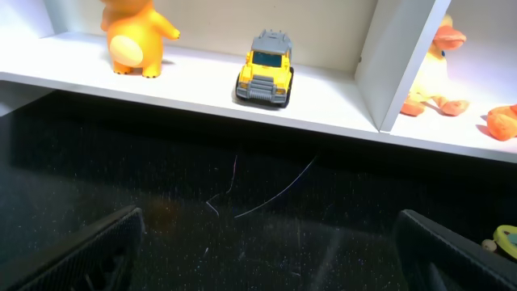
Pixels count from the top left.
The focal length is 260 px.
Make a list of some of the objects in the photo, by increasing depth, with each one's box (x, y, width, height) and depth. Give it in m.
- yellow toy truck: [236, 30, 58, 78]; 0.280 m
- orange plush toy: [487, 104, 30, 37]; 0.296 m
- orange toy figurine: [101, 0, 79, 78]; 0.307 m
- yellow plush duck: [401, 15, 68, 101]; 0.324 m

